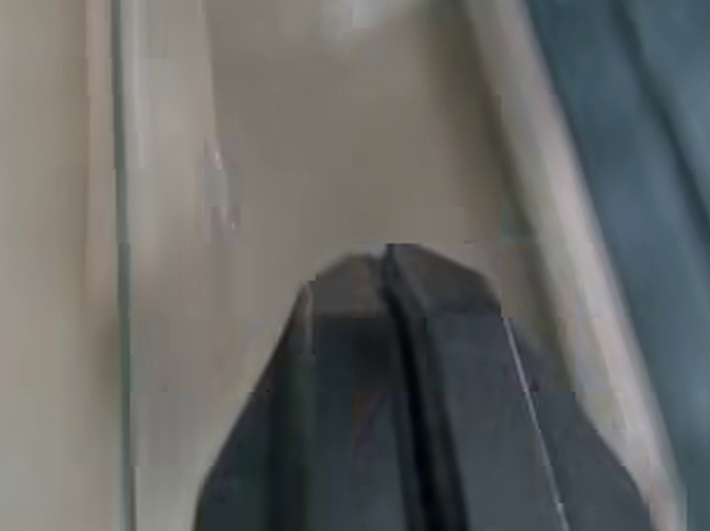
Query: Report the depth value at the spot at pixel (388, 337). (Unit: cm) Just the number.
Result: 7.4
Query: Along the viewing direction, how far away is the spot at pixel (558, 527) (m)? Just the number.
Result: 0.061
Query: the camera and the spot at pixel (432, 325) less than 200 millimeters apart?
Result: yes
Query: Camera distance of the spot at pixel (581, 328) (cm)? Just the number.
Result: 27.0
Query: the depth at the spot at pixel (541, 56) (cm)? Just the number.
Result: 29.0
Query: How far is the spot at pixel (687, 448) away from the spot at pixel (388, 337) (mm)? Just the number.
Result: 198
